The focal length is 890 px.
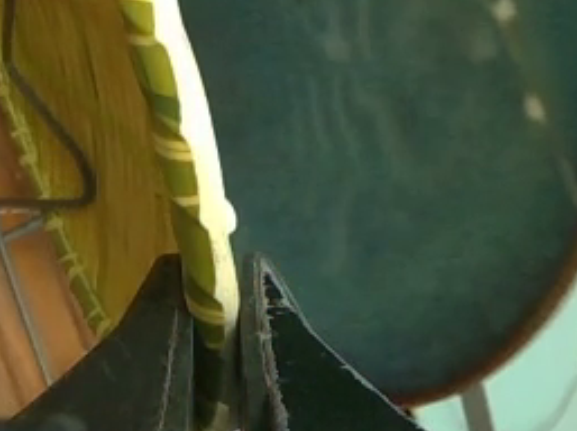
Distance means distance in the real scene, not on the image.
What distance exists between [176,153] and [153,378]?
0.084ft

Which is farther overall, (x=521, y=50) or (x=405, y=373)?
(x=405, y=373)

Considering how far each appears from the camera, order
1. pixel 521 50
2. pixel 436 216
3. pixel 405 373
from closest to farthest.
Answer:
pixel 521 50 → pixel 436 216 → pixel 405 373

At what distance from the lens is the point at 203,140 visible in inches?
3.99

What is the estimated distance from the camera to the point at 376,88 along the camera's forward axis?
0.180m

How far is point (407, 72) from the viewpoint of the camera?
0.172 m

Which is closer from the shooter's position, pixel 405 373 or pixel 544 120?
pixel 544 120

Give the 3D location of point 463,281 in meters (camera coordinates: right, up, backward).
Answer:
(0.035, -0.013, -0.180)

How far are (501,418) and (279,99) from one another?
33.1 centimetres

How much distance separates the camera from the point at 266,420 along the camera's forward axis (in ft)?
0.265

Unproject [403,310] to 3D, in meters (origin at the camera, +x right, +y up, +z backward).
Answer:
(0.025, -0.021, -0.196)

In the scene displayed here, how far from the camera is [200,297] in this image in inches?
4.32

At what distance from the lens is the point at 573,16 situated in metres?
0.142

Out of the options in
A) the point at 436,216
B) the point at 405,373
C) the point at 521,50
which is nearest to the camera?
the point at 521,50

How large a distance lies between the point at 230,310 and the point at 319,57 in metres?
0.090

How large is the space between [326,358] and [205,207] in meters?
0.022

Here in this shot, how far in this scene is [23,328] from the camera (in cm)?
30.0

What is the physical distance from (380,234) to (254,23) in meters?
0.055

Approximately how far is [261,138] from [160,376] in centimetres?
12.5

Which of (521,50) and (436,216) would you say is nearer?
(521,50)

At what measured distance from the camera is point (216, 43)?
0.211 meters

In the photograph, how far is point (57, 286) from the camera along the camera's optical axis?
30.9 centimetres

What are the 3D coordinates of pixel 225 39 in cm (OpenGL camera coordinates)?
(-1.5, 4.2, -20.8)
